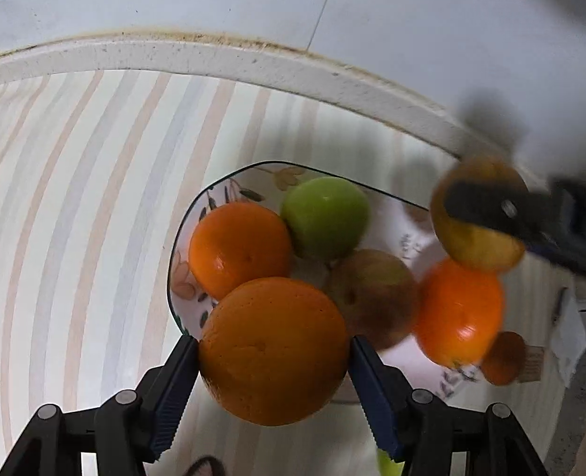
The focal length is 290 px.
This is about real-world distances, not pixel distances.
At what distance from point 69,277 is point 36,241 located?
0.051 meters

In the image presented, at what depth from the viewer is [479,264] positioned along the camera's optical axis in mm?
136

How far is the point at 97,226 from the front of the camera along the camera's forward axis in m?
0.185

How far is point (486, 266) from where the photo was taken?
13.4cm

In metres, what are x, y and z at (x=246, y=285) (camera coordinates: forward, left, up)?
(0.110, 0.018, -0.018)

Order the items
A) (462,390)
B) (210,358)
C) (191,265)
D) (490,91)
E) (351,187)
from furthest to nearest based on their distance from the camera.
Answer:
(462,390) > (490,91) > (351,187) > (191,265) > (210,358)

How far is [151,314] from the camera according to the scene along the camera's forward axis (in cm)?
18.1

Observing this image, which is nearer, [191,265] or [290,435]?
[191,265]

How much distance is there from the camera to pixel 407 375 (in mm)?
201

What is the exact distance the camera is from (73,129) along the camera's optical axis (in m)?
0.196

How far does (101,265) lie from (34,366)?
0.110m

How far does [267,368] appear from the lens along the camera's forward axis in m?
0.089

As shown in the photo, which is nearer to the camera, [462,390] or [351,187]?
[351,187]

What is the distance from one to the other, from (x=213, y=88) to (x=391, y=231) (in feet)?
0.666

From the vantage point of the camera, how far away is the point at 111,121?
20.7 centimetres

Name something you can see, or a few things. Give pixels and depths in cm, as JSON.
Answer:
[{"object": "striped tablecloth", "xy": [49, 235], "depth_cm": 17.2}, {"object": "reddish apple", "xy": [373, 297], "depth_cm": 15.4}, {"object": "flowered plate", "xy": [223, 188], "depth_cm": 18.9}, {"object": "floral plate", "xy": [195, 207], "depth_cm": 17.9}, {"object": "big orange", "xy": [275, 348], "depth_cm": 9.1}, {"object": "green apple", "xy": [324, 217], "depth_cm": 16.7}]

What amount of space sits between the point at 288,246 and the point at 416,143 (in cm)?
20.4

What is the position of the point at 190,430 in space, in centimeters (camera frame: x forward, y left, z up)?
(16.6, 7.3, -13.9)
